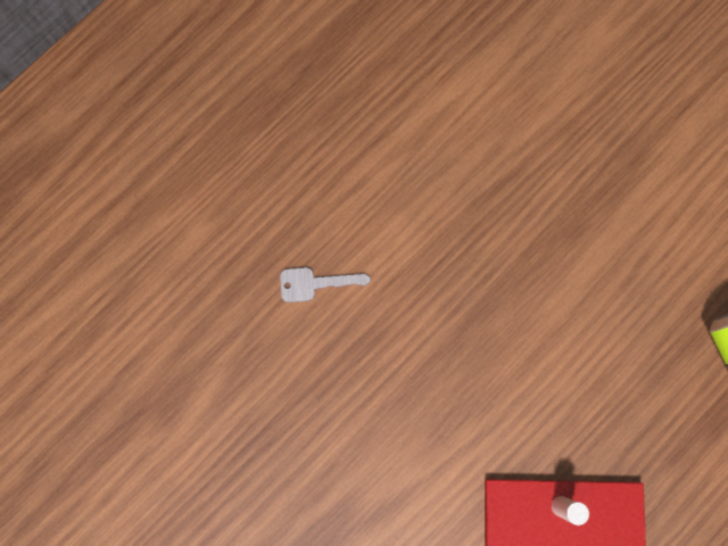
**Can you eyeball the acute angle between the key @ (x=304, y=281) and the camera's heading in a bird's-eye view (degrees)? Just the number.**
89

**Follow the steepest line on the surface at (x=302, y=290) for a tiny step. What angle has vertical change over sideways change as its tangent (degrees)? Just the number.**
0

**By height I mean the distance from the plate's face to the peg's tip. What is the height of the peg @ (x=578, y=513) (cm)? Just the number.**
3.8

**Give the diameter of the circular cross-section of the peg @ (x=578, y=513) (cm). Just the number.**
1.1

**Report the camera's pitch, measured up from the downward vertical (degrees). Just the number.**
10

